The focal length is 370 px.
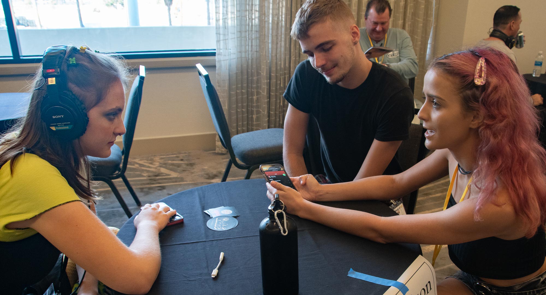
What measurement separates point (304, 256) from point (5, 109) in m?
2.04

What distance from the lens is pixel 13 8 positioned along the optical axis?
126 inches

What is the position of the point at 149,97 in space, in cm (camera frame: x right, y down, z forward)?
(-121, -49, 361)

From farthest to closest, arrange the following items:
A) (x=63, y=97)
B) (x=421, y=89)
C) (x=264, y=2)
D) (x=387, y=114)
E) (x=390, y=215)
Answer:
(x=421, y=89), (x=264, y=2), (x=387, y=114), (x=390, y=215), (x=63, y=97)

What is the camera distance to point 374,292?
858mm

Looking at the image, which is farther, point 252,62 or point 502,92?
point 252,62

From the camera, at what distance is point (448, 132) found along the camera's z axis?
43.3 inches

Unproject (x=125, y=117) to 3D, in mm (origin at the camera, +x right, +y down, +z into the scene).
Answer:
(-950, -191, 2367)

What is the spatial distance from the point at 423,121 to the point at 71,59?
3.43ft

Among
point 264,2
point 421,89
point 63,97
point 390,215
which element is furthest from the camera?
point 421,89

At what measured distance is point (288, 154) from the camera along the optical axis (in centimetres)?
182

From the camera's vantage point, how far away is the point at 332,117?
5.60ft

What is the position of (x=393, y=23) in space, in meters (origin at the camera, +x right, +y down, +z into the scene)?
(1.26, -1.29, 3.84)

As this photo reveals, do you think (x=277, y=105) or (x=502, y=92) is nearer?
(x=502, y=92)

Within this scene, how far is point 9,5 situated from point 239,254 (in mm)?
3357

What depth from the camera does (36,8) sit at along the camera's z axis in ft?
10.8

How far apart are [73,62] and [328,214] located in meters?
0.83

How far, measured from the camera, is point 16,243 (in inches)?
36.8

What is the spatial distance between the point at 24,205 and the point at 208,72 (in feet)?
9.94

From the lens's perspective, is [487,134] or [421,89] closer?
[487,134]

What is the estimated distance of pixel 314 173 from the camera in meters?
2.07

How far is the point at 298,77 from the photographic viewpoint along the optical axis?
1.78 m

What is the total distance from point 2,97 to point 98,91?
2.02m
